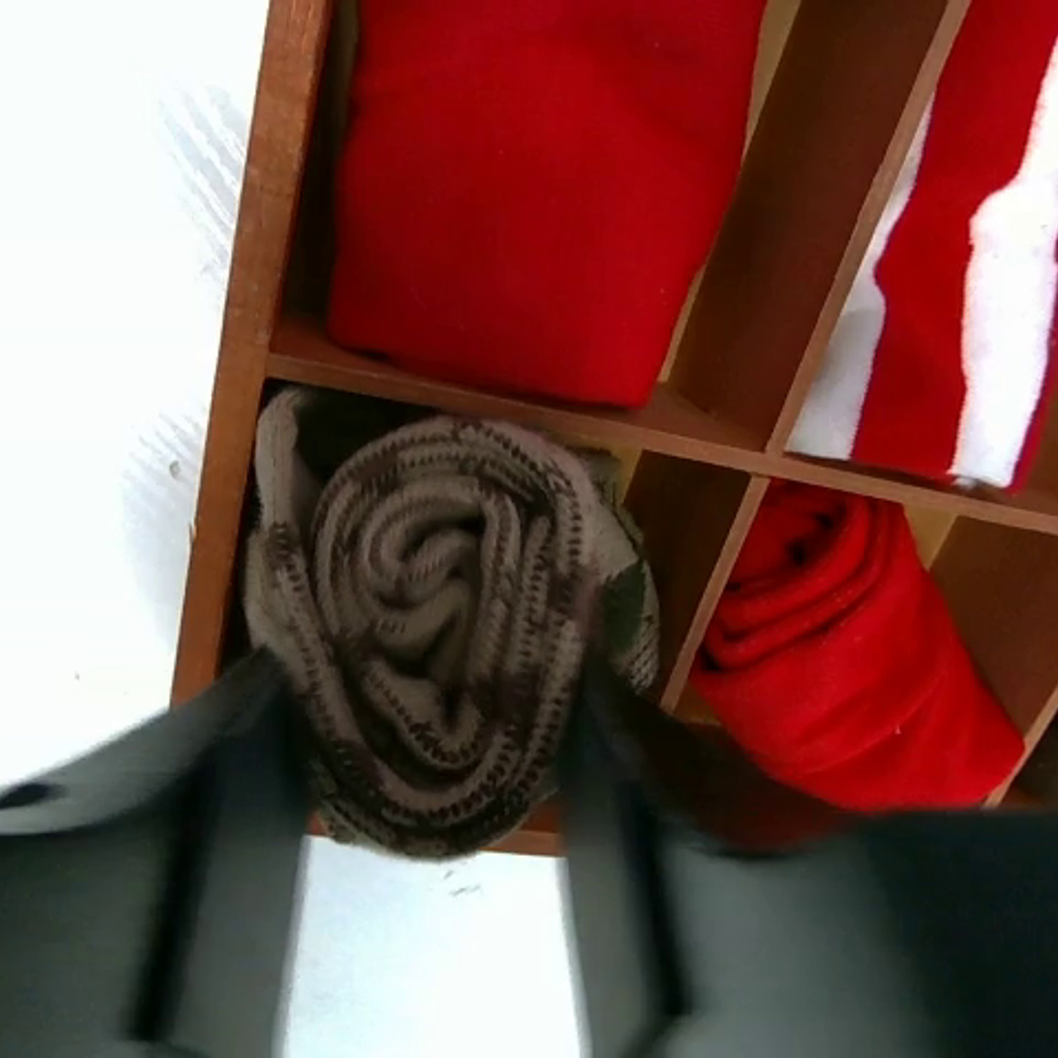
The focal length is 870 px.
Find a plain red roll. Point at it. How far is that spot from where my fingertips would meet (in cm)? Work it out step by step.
Where the fingertips would meet: at (438, 637), depth ≈ 14.9 cm
Plain red roll: at (543, 159), depth ≈ 12.5 cm
Forward = object depth − fingertip depth = 12.5 − 14.9 = -2.4 cm
Right of the fingertips ≈ 1.6 cm
Down from the fingertips ≈ -7.2 cm
Total distance = √(forward² + right² + down²) = √((-2.4)² + 1.6² + (-7.2)²) = 7.8 cm
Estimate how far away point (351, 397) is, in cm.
13.6
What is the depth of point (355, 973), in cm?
25.0
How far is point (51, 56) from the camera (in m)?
0.15
